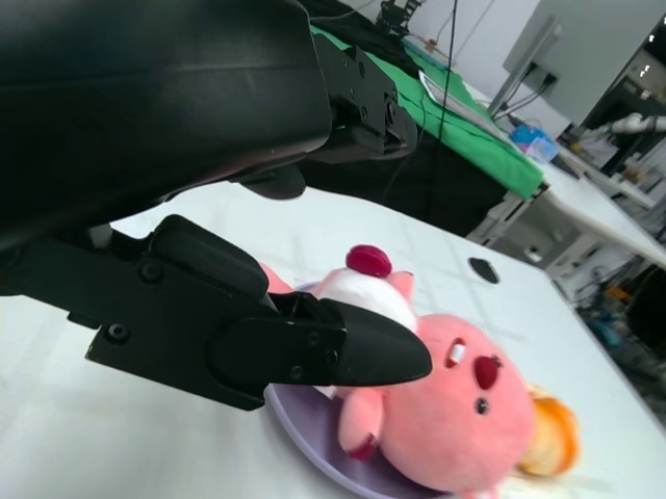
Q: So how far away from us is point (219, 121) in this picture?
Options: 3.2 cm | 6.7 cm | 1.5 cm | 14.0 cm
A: 6.7 cm
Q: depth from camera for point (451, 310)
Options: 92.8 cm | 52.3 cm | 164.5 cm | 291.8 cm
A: 52.3 cm
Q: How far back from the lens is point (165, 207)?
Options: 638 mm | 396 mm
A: 396 mm
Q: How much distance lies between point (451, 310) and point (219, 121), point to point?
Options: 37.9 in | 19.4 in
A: 19.4 in
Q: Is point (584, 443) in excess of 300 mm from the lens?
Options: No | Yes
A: Yes
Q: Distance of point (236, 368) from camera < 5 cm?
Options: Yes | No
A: No
